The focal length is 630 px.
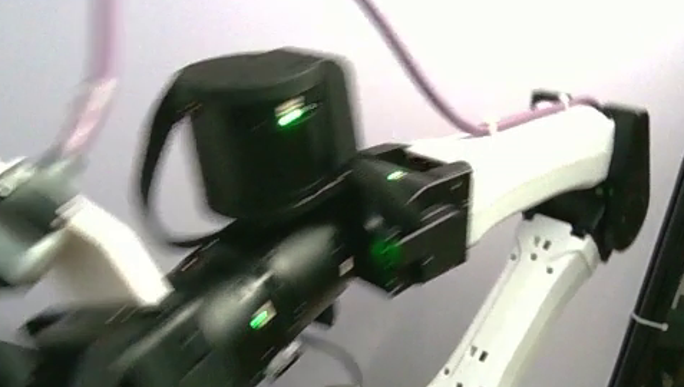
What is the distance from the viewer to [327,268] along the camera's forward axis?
0.283 meters

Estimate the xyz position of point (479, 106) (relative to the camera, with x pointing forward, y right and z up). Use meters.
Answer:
(0.728, 0.162, 0.101)

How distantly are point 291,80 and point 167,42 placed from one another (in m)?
0.552

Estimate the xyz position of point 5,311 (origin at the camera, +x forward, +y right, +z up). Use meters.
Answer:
(0.808, -0.416, -0.149)

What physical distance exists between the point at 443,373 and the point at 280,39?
0.440 m

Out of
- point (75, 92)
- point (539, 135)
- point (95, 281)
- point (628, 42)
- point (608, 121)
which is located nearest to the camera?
point (95, 281)

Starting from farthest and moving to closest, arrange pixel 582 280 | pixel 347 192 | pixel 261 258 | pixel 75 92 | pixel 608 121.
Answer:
pixel 75 92 > pixel 582 280 > pixel 608 121 > pixel 347 192 > pixel 261 258

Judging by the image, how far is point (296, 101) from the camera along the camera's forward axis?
25.1cm

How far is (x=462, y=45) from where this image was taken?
0.722 m

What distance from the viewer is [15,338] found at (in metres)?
0.809

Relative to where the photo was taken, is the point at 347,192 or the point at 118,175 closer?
the point at 347,192

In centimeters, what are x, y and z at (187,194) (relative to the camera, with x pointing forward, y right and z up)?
(76.6, -18.1, -0.2)

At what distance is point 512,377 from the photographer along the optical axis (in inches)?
17.98

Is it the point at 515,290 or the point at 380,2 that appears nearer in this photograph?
the point at 515,290

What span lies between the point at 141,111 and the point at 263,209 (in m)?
0.553

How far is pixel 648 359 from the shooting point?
728 millimetres

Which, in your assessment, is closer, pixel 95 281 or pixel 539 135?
pixel 95 281

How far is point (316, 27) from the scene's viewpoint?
73.6cm

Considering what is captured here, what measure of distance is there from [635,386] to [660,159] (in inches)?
11.19

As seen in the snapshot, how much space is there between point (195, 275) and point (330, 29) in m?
0.541

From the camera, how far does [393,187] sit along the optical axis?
0.993ft

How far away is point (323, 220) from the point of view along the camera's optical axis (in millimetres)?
290

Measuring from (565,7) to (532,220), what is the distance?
333mm
